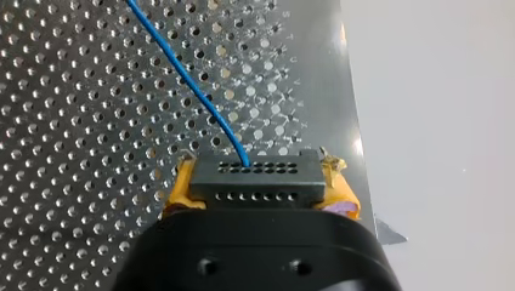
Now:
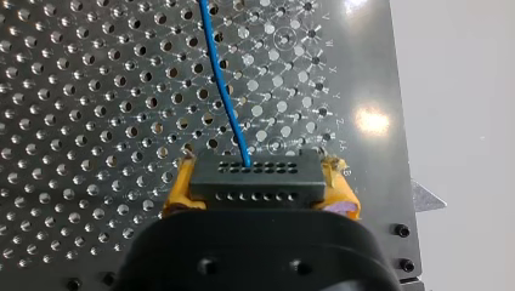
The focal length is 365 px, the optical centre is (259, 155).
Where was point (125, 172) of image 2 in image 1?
[122, 192]
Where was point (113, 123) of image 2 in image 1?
[113, 149]
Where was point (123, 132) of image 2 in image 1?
[121, 158]
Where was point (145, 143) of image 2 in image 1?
[140, 166]
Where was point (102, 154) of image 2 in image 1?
[103, 176]
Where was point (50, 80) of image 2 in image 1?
[59, 112]
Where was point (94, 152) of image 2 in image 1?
[96, 174]
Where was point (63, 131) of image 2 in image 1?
[70, 156]
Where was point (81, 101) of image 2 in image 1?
[86, 130]
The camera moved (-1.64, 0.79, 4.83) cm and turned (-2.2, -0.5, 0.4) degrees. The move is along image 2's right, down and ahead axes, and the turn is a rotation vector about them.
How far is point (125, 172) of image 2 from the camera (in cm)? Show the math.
Match in image 1: (122, 192)
Lens distortion: small
Corrected for the turn = (122, 192) rotated by (2.2, 0.5, -0.4) degrees = (126, 179)
Shift in y = 179 - 172 = 7 px, too small to triangulate
Depth by eye ≈ 29.9 cm
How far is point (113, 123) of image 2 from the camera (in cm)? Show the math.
Match in image 1: (113, 149)
Lens distortion: small
Corrected for the turn = (113, 149) rotated by (2.2, 0.5, -0.4) degrees = (116, 136)
Shift in y = 136 - 123 = 13 px
Pixels from centre = 136 - 155 = -19 px
Depth = (focal length * move down - pixels from centre * move ahead) / shift = (365 * 0.79 - (-19) * 4.83) / 13 = (288.35 - (-91.77)) / 13 = 380.12 / 13 = 29.2 cm
